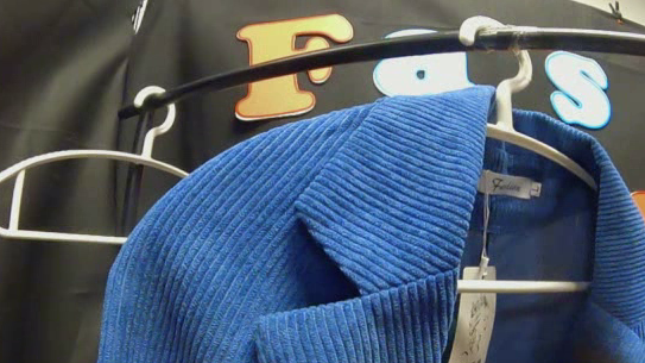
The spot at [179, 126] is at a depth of thirty-three inches.
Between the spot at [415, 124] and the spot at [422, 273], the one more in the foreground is the spot at [422, 273].
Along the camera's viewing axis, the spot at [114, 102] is thirty-three inches out.
